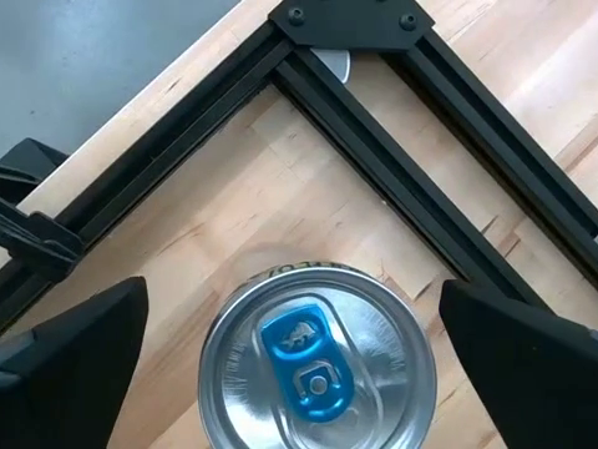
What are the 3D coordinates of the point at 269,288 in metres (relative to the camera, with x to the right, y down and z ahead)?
(-0.007, 0.014, 0.091)

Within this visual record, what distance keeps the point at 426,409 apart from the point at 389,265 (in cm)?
13.3

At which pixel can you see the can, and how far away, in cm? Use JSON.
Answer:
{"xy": [315, 362], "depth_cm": 9.1}

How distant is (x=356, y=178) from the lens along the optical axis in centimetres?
22.4

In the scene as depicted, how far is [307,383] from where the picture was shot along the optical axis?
0.090 metres

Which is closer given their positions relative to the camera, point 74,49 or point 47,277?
point 47,277

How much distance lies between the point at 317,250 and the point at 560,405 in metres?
0.152

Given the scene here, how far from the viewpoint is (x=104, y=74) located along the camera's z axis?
991mm

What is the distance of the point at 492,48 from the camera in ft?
0.768

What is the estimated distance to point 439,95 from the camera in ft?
0.708

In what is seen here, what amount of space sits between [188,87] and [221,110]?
29 millimetres

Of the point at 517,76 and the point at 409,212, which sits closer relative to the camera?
the point at 409,212

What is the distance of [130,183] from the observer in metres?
0.193

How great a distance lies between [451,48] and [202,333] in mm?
208

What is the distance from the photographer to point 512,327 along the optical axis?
0.084 metres

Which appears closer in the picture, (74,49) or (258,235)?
(258,235)

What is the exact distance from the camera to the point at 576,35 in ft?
0.788

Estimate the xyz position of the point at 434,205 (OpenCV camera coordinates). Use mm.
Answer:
(69, -10, 212)
